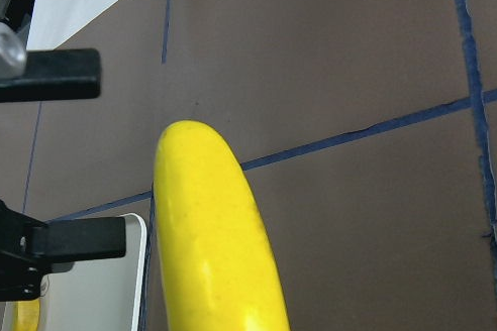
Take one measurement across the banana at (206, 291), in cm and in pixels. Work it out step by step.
Physical size ~ 3.5 cm
Edges: (165, 297), (279, 281)
Apparent size = sqrt((279 - 165)**2 + (297 - 281)**2) = 115 px
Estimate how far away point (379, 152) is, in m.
0.424
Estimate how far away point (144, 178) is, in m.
0.670
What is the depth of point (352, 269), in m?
0.417
